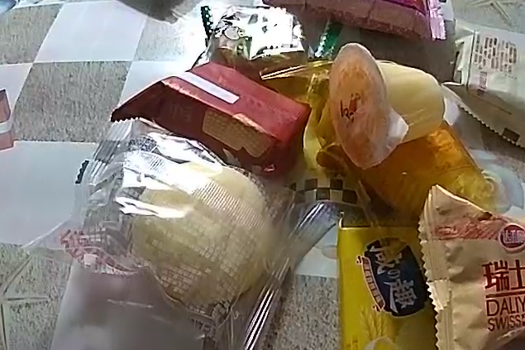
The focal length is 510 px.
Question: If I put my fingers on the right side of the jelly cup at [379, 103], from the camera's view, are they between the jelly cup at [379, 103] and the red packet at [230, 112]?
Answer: No

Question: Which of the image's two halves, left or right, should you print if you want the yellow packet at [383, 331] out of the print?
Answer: Left

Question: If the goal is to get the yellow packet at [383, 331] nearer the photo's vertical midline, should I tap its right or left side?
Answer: Right

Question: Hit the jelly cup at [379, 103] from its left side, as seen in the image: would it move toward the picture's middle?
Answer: No

